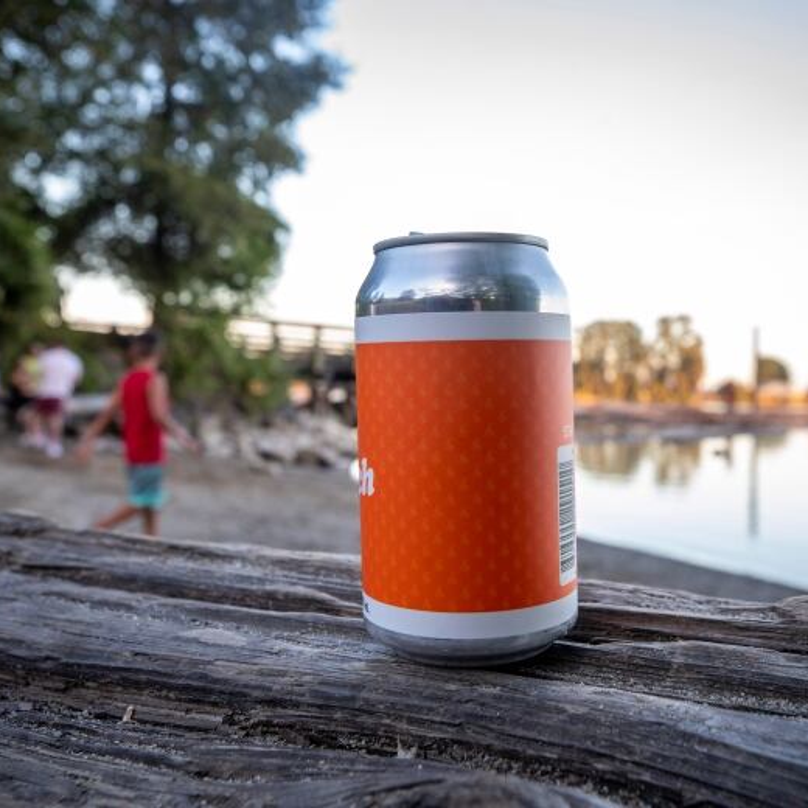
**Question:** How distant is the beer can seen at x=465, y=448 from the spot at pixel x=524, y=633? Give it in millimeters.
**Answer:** 55

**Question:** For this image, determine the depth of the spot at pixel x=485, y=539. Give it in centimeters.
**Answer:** 25.9

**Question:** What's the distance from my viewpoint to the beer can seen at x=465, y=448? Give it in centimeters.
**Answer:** 25.9

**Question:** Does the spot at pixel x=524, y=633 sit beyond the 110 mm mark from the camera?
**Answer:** yes

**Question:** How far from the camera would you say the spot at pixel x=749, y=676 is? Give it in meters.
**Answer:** 0.261

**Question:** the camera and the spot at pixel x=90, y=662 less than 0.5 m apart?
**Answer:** yes

